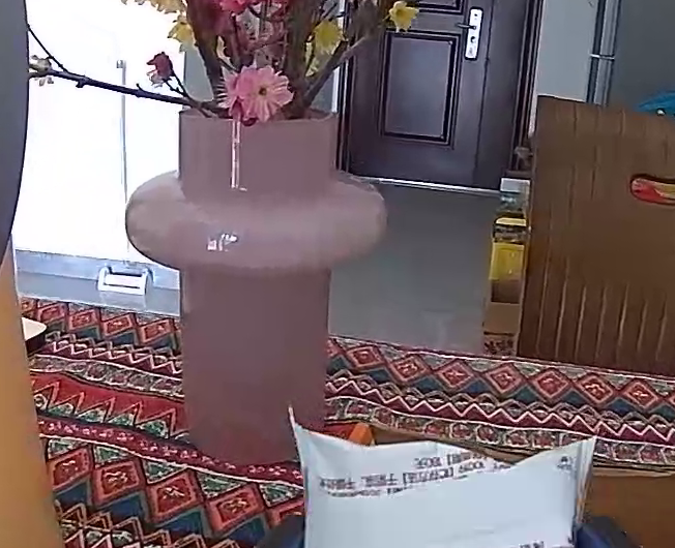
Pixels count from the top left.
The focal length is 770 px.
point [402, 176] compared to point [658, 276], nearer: point [658, 276]
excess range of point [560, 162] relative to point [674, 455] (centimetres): 61.8
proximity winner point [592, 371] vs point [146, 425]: point [146, 425]
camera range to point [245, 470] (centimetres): 43.8
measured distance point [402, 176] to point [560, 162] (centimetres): 368.5
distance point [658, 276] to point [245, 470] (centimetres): 82.2
